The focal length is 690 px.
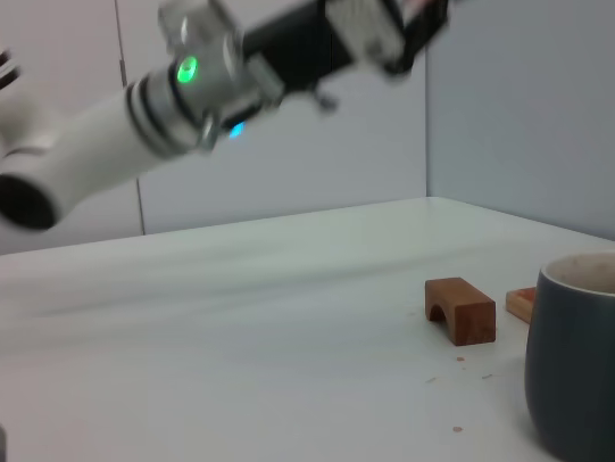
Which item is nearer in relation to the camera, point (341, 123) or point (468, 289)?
point (468, 289)

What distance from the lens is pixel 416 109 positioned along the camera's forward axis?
95.8 centimetres

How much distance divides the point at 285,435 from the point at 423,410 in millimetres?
79

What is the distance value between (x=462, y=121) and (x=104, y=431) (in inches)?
25.95

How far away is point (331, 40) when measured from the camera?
0.458 metres

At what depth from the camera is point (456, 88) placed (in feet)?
2.952

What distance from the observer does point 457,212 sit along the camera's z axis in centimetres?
88.9

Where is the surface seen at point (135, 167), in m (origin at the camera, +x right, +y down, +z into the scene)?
(-0.131, -0.048, 0.536)

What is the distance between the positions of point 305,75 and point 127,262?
1.134 ft

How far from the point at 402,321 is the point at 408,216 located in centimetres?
37.6

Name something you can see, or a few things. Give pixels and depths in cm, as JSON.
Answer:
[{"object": "grey cup", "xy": [608, 369], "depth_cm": 29.7}]

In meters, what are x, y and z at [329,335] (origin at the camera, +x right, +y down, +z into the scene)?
(0.016, 0.076, 0.503)

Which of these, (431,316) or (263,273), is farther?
(263,273)

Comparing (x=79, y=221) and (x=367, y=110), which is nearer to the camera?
(x=79, y=221)

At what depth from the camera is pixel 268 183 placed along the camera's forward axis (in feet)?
2.988

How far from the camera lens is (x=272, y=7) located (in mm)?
860

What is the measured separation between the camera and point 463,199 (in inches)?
36.86

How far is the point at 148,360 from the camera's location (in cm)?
47.7
